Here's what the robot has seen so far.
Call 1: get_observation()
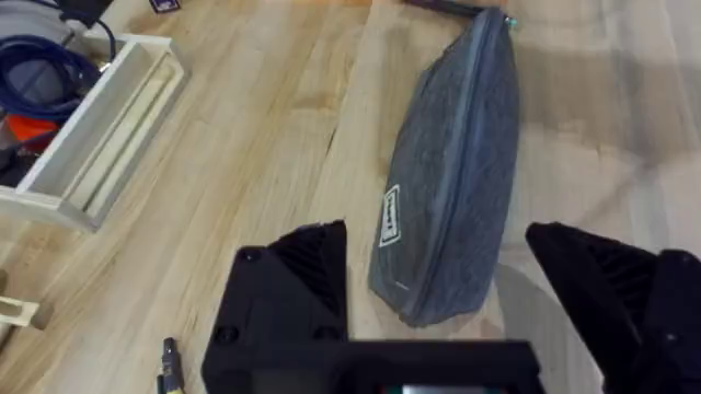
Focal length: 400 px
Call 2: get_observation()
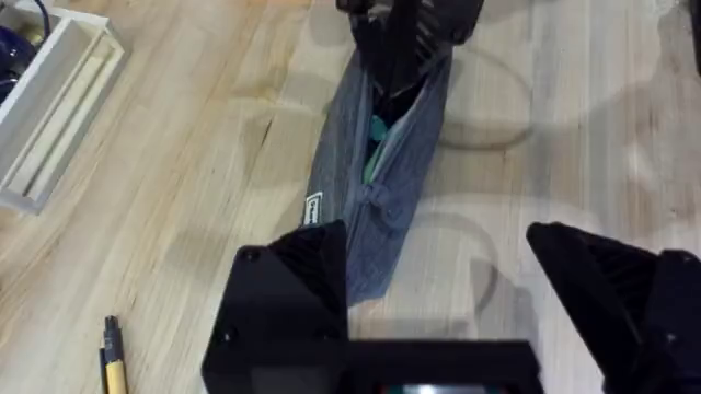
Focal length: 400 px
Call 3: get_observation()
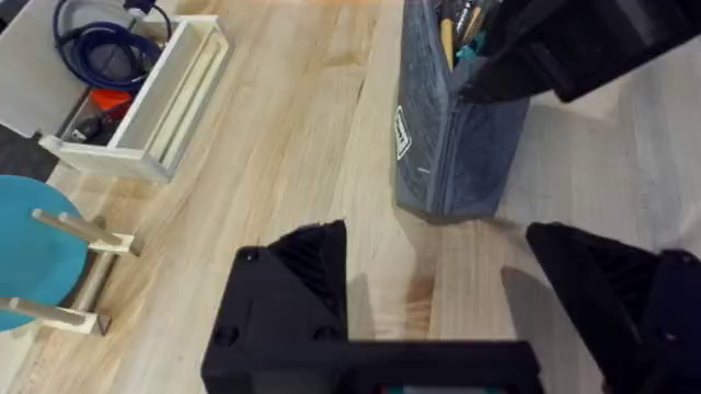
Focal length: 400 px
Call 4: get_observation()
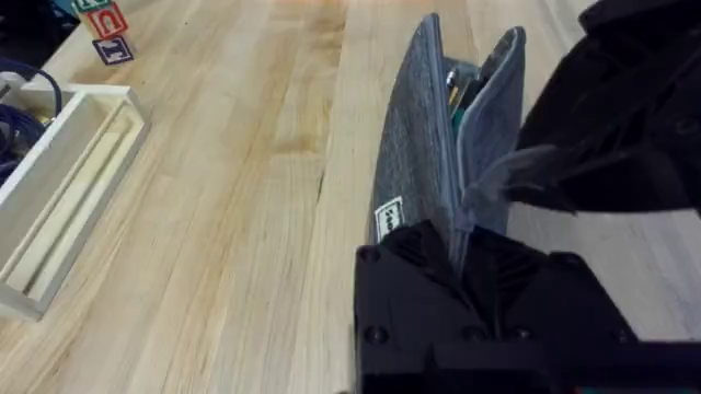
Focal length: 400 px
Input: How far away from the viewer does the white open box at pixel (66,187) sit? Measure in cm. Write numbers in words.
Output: thirty centimetres
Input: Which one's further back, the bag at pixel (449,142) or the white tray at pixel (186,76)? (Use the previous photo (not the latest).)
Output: the white tray
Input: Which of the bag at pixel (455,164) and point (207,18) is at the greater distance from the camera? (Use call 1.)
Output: point (207,18)
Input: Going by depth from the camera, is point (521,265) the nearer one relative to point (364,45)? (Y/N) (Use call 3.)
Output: Y
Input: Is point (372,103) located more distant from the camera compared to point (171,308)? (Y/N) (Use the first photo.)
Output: Y
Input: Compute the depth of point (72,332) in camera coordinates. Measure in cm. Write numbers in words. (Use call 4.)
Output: twenty-five centimetres
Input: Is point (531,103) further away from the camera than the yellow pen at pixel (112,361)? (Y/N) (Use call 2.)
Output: Y
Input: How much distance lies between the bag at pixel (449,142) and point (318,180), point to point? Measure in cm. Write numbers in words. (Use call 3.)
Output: fourteen centimetres
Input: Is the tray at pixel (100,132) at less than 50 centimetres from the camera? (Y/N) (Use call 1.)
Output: Y
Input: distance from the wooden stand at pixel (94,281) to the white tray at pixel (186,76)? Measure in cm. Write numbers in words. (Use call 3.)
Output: twenty-two centimetres
